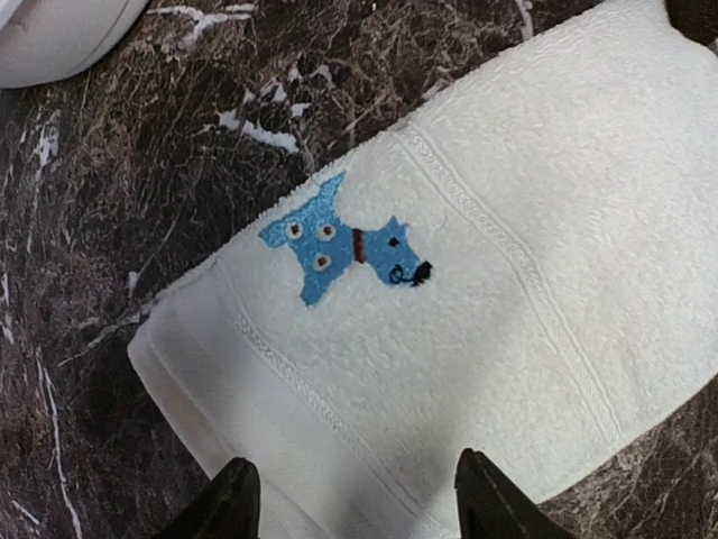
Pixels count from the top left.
Lateral offset, tool tip to the white towel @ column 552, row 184?
A: 2.4in right
B: 2.4in left
Answer: A
Is the white basin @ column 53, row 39 right of the gripper or left of it?
A: right
B: left
Answer: B
How far forward along the gripper's axis does the white towel sit relative to the gripper's fingertips?
A: 0.8in
B: 1.8in
C: 2.8in
D: 1.2in
Answer: B
how far do I still have to push forward to be even with the white basin
A: 1.8in
B: 5.7in
C: 3.2in
Answer: C
